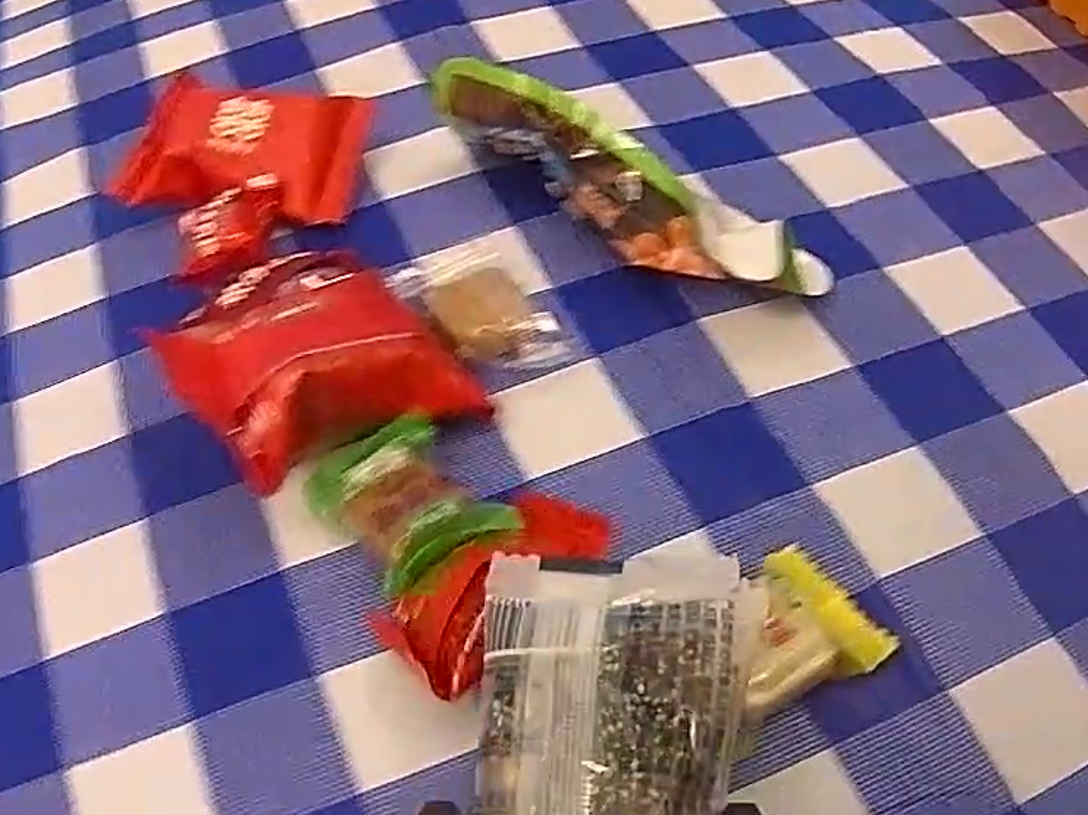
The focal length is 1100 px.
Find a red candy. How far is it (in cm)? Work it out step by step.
Position in the image: (309, 350)
Edge pixels: (186, 406), (421, 321)
Size in the image = sqrt((421 - 186)**2 + (406 - 321)**2) = 250 px
Actual size ~ 5.5 cm
Depth = focal length * actual size / size in the image = 1100 * 5.5 / 250 = 24.2 cm
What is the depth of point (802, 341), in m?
0.261
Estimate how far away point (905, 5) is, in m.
0.359
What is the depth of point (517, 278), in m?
0.275
